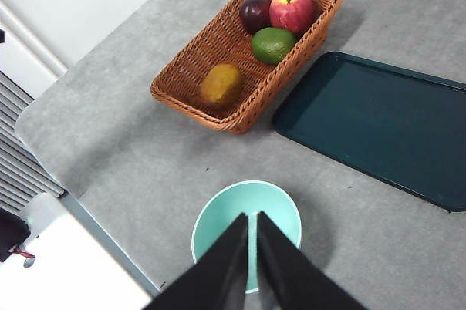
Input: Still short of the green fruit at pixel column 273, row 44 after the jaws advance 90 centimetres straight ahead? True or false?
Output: False
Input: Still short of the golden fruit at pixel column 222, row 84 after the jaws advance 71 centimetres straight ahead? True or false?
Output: False
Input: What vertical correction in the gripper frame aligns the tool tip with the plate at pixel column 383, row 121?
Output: Down: 6.5 centimetres
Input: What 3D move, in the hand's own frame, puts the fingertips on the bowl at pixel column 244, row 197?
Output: Left: 0.7 centimetres / down: 13.7 centimetres / forward: 24.8 centimetres
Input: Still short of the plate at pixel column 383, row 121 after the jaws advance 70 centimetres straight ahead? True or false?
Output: False
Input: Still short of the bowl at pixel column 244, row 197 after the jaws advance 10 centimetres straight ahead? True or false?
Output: True
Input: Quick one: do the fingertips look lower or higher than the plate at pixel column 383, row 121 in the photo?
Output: Lower
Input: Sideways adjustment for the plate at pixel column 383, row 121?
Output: Right: 16.8 centimetres
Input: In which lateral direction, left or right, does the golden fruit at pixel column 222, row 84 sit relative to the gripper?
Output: Left
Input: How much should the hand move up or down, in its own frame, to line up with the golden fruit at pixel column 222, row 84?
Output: Down: 3.5 centimetres
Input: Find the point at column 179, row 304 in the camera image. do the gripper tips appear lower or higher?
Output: Higher
